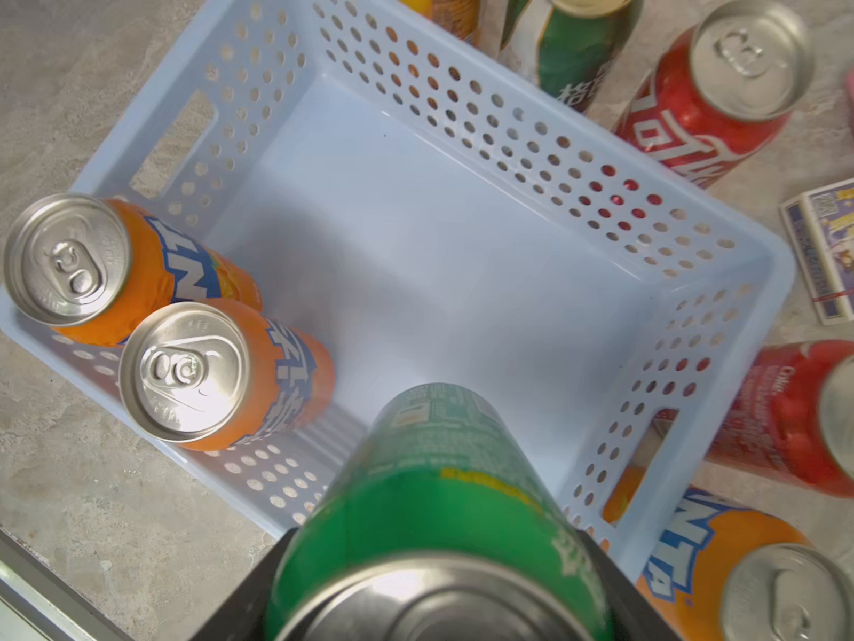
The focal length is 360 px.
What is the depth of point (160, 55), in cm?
29.6
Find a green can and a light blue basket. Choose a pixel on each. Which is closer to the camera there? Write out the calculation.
Green can: pixel (563, 38), depth ~ 17.1 cm
Light blue basket: pixel (443, 225), depth ~ 27.2 cm
Comparison: 17.1 < 27.2
Closer to the camera: green can
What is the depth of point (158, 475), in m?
0.261
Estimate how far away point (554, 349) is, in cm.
26.1
